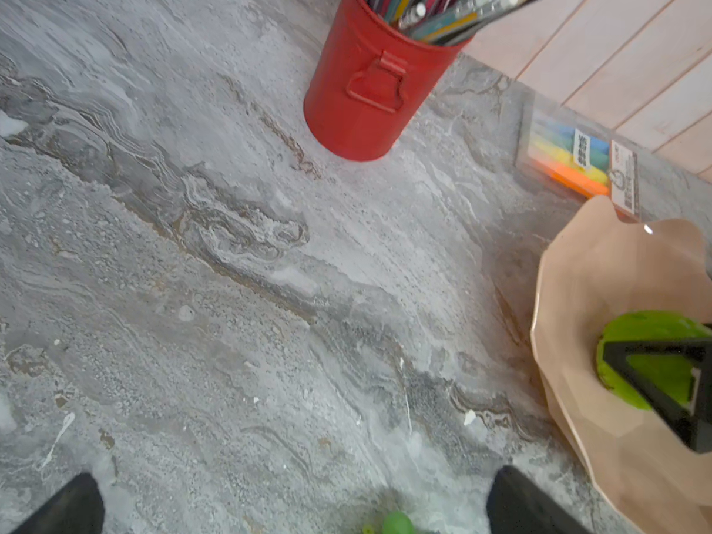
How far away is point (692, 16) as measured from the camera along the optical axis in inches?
17.83

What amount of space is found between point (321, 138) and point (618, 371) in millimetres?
285

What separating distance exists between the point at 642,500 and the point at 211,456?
0.972ft

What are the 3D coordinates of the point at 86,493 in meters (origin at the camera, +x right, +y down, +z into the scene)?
(-0.060, 0.047, 0.079)

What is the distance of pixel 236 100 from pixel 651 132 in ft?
1.716

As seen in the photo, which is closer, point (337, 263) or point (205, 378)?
point (205, 378)

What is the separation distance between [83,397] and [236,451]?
0.095 m

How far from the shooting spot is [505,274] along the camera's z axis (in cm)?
37.4

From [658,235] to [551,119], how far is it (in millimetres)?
152

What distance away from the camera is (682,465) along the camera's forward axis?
1.137 feet

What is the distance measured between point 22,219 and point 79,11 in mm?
186

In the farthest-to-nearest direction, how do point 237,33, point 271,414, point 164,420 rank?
1. point 237,33
2. point 271,414
3. point 164,420

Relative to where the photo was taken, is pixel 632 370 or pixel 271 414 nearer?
pixel 271 414

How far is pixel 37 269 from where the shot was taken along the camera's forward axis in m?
0.222

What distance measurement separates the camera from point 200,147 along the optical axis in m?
0.299

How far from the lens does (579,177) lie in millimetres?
440

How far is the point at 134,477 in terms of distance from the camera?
20.8 centimetres

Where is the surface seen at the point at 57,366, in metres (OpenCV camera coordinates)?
(-0.177, 0.055, 0.210)

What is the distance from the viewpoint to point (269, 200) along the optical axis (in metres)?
0.307

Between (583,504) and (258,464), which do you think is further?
(583,504)

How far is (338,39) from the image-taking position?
28.1cm

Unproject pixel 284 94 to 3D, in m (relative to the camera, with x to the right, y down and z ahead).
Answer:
(-0.067, -0.145, 0.352)

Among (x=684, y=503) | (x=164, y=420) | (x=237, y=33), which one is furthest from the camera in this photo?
(x=237, y=33)
